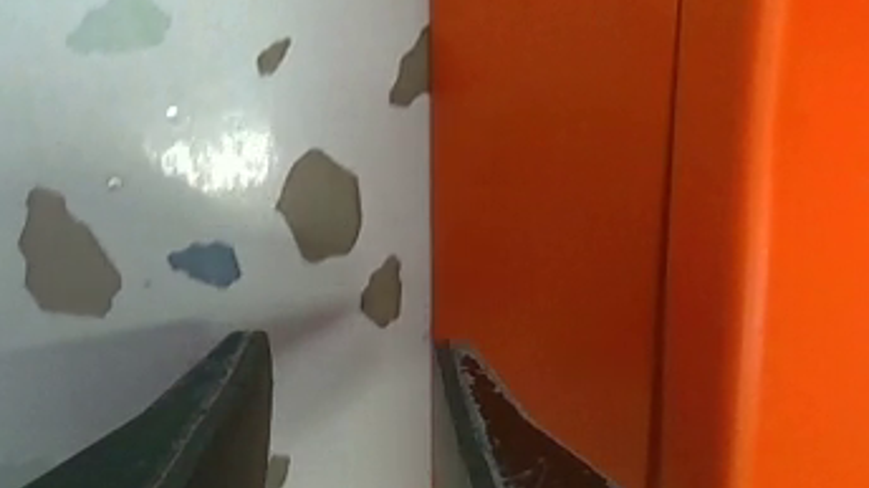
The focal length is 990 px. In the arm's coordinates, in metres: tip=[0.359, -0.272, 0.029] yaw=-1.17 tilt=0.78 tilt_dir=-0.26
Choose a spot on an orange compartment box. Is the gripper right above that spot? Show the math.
Orange compartment box: pixel (819, 67)
Going straight down, the gripper lands at: (301, 322)
Offset right in the picture ≈ 0.036 m
Offset up in the picture ≈ 0.047 m
Picture right, in the arm's axes = (cos(yaw), sin(yaw)) = (cos(-1.17), sin(-1.17)) = (0.390, -0.921)
Picture up, in the arm's axes = (-sin(yaw), cos(yaw)) = (0.921, 0.390)
Move = offset right × picture right + offset up × picture up = 0.036 × (0.390, -0.921) + 0.047 × (0.921, 0.390) = (0.057, -0.015) m
New position = tip + move = (0.359, -0.272) + (0.057, -0.015) = (0.416, -0.287) m
Distance to move = √(0.057² + (-0.015)²) = 0.059 m
Lined up (within 0.02 m)? 0.059 ≥ 0.02, so no
